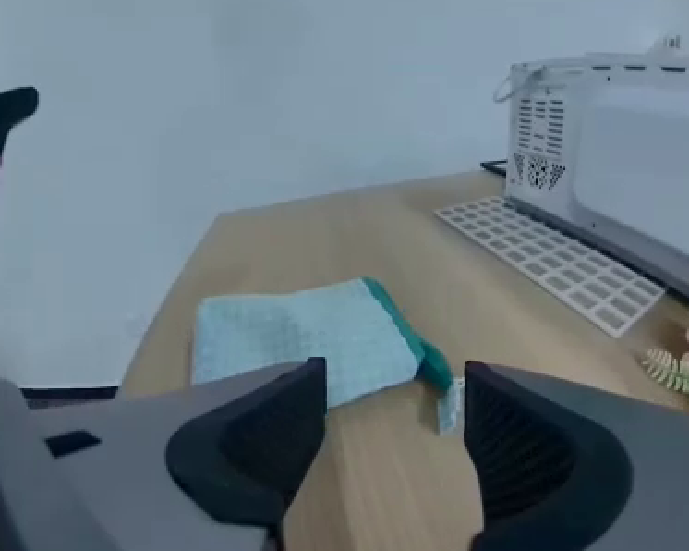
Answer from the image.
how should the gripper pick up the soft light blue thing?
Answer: pinch a raised edge and lift gently
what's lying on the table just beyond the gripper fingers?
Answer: a folded light blue cloth
what is distance of pixel (582,304) to the camera
Answer: Depth: 227 mm.
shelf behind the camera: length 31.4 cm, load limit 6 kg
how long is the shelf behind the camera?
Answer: 31.4 cm
Work out how far the point at (307,339) is from the camera's viewpoint.
Answer: It's roughly 245 mm from the lens.
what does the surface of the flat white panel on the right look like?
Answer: it has a grid of rectangular openings or cells.
